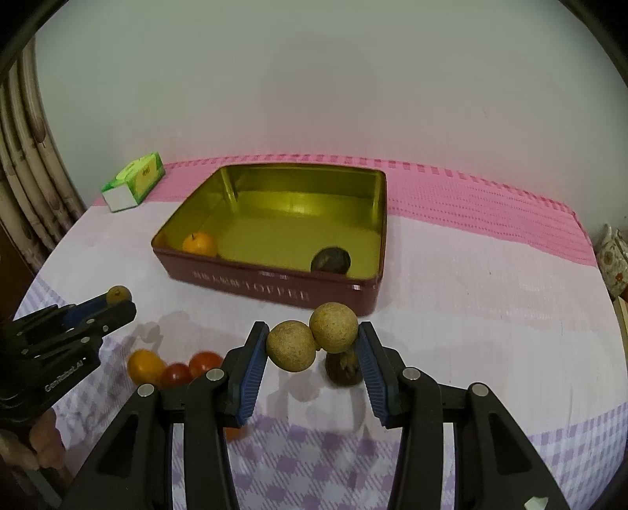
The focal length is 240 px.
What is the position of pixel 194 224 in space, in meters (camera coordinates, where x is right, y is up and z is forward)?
(-0.154, 0.053, 0.288)

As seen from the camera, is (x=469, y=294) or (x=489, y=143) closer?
(x=469, y=294)

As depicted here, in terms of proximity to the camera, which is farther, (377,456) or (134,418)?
(377,456)

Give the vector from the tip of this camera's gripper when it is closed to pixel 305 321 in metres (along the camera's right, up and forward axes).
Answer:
(-0.006, -0.012, 0.073)

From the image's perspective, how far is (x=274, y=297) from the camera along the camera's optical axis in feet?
0.686

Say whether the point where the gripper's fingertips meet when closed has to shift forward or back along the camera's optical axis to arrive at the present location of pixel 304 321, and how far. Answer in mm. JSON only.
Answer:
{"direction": "forward", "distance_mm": 73}

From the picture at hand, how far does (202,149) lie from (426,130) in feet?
1.483

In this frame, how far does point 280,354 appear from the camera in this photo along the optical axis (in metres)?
0.101

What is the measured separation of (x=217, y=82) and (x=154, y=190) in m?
0.255

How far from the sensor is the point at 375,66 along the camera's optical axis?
0.875ft

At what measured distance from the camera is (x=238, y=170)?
32.0cm

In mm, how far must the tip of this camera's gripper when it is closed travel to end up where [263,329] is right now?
31

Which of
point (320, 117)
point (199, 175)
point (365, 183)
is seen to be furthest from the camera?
point (199, 175)

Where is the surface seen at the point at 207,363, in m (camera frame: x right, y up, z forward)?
(-0.076, -0.071, 0.155)

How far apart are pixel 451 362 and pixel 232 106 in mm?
509

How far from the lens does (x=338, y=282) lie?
0.172m

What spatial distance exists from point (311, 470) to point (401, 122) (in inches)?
17.75

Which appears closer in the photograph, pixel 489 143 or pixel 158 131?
pixel 489 143

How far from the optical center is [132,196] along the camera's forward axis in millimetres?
360

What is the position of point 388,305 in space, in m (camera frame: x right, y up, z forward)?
(0.068, -0.036, 0.205)

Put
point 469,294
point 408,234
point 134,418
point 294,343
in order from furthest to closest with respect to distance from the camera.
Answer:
point 408,234 > point 469,294 > point 294,343 > point 134,418

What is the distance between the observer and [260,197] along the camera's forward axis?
0.334 meters

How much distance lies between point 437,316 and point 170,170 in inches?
22.76

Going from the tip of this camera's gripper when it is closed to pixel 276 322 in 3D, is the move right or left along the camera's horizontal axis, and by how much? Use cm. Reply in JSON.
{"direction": "left", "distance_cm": 3.2}

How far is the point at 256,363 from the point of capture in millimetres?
91

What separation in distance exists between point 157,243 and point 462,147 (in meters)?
0.470

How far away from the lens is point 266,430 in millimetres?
142
